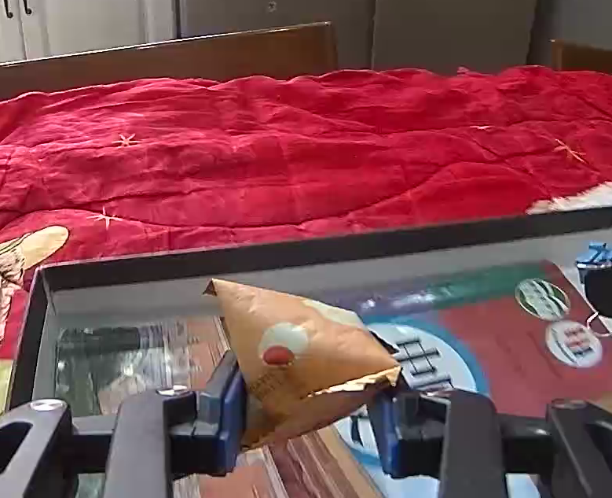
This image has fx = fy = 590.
**Question:** 700 mm — is the surface at x=577, y=217 closer than that to the camera? Return a boolean.
**Answer:** true

**Question:** Compute the depth of the surface at x=258, y=247 in camera coordinates. A rough figure will do.
**Answer:** about 263 mm

**Question:** Given the surface at x=597, y=475 and the surface at x=522, y=433, return the one closer to the camera.
**Answer:** the surface at x=597, y=475

**Question:** Depth of the surface at x=244, y=310 from the viewer? A rough figure will do.
**Answer:** about 142 mm

**Question:** What distance is the surface at x=5, y=370 from the camera at? A rough figure will do.
**Answer:** about 239 mm

**Question:** How far back from the lens is the surface at x=338, y=84? A rough figure will do.
**Answer:** about 504 mm

**Question:** Quick check: how far is the surface at x=597, y=475 from the surface at x=522, y=433? A rough figure will do.
**Answer:** about 22 mm

